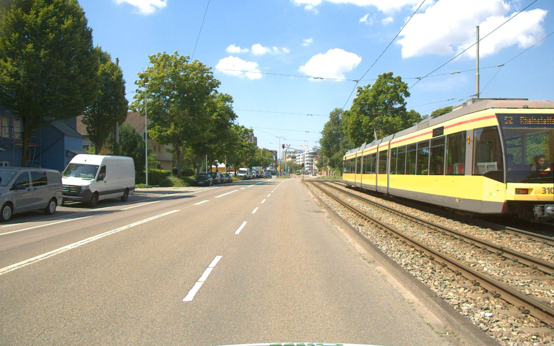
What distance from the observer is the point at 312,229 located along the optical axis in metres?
12.9

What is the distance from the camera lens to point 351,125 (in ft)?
246

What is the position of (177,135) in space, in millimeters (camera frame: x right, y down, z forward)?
(-12134, -3807, 54234)

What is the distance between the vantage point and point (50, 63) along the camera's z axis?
85.6 ft

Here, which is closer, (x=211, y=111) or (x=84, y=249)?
(x=84, y=249)

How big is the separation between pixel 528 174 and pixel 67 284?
33.9 ft

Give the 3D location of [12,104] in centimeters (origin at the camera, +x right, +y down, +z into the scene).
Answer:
(-1513, -353, 2620)

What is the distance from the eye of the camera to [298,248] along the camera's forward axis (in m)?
9.35

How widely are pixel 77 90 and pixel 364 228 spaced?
21361mm

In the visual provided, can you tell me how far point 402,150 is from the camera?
2208 centimetres

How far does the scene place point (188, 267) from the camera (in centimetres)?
746

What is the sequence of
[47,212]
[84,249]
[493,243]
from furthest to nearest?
[47,212] → [493,243] → [84,249]

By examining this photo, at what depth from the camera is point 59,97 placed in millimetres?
26798

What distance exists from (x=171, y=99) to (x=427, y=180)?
44.7m

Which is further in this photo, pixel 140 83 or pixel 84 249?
pixel 140 83

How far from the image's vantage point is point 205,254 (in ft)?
28.7

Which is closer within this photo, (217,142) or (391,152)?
(391,152)

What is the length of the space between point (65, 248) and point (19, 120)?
87.3 ft

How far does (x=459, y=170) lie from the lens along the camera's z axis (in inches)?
560

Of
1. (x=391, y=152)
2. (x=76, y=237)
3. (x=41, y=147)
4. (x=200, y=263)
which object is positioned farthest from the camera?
(x=41, y=147)

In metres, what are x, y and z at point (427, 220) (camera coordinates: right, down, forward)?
(4.83, 1.58, 15.41)

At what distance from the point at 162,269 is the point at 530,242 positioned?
7988 millimetres

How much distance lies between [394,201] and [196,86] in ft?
119
